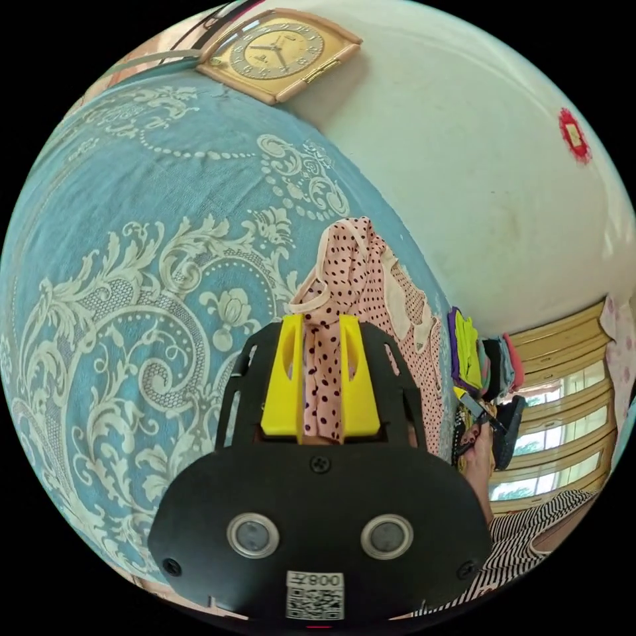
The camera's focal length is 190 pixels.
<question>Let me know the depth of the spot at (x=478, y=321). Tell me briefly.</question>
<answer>It's 1251 mm away.</answer>
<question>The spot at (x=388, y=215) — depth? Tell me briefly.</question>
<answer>604 mm from the camera.</answer>
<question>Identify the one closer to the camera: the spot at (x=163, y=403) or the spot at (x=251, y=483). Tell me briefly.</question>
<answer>The spot at (x=251, y=483), by the look of it.</answer>
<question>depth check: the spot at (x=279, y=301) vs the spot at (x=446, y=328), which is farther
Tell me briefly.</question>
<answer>The spot at (x=446, y=328), it's more distant.</answer>
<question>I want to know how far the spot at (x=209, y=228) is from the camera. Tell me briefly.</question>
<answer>I'd estimate 176 mm.</answer>
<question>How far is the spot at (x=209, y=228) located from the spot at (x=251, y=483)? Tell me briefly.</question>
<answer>Around 234 mm, point to point.</answer>
